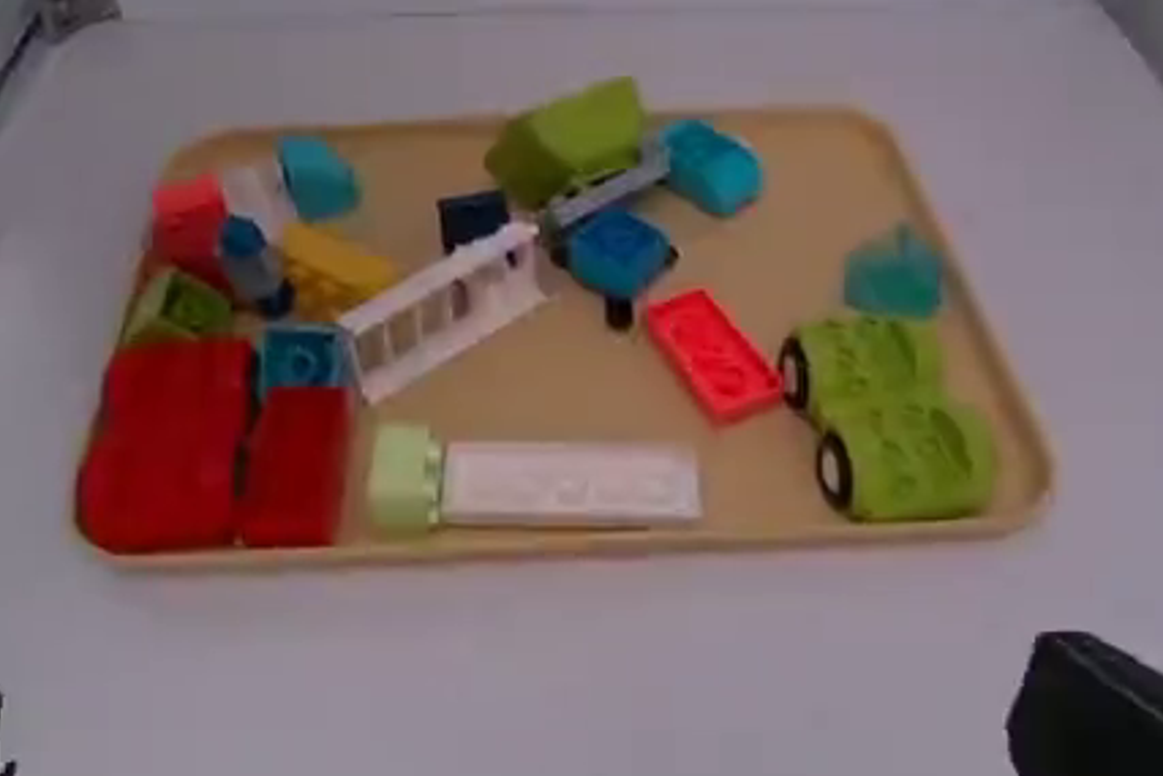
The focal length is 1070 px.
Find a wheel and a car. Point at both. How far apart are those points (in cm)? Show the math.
Wheel: pixel (832, 456), depth ~ 40.6 cm
Car: pixel (916, 456), depth ~ 39.9 cm
Gap across the image ~ 3.0 cm
Depth gap = 40.6 - 39.9 = 0.7 cm
Straight-line distance = sqrt(gap across the image**2 + depth gap**2) = sqrt(3.0**2 + 0.7**2) = 3.1 cm
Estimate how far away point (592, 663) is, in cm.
36.7
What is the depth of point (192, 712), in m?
0.357
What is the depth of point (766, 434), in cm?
43.2
